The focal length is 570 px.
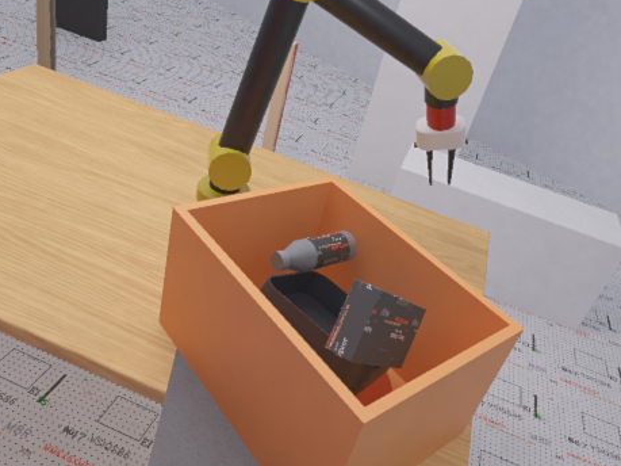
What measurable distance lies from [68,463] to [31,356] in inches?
13.95

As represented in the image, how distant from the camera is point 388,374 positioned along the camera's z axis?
0.924 m

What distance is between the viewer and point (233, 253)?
2.965 feet

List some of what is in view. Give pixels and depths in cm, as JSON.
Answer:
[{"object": "bottle", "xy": [315, 252], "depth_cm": 87.0}, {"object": "box", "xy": [375, 327], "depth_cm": 67.1}]

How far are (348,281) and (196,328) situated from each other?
0.287 metres

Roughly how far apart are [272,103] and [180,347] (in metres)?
1.875

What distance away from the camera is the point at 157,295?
95.4 centimetres

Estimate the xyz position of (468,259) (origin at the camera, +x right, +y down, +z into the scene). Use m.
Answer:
(0.357, 0.059, 1.277)

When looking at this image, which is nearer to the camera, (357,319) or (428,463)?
(357,319)

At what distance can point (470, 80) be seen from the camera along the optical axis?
3.457ft

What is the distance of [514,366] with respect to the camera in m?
1.993

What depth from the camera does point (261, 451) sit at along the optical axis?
731 mm

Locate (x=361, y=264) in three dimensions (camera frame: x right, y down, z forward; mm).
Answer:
(85, 53, 940)

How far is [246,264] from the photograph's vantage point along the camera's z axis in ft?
3.088

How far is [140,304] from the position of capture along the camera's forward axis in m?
0.930

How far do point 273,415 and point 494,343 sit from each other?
28.5cm
